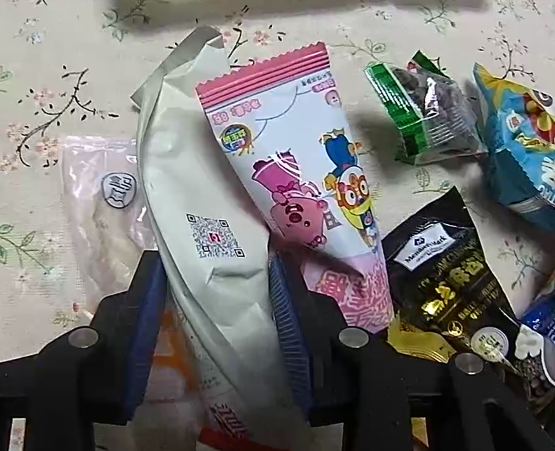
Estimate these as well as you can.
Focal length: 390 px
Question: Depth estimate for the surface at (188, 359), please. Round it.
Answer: It's roughly 5 in from the lens.

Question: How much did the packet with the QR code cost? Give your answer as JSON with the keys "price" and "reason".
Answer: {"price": null, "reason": "The photo does not show what the packet cost, so I can't tell."}

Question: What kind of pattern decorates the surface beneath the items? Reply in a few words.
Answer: Flowers and leafy branches on cream

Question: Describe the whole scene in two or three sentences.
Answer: An assortment of wrappers and packets lies on a pale, flower-patterned surface. A long off-white packet runs between two dark gripper jaws, with a cartoon-printed packet overlapping it. Green, blue, black and gold wrappers are gathered toward the right side.

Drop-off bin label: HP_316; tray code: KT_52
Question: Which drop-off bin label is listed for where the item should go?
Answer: The drop-off bin label is HP_316.

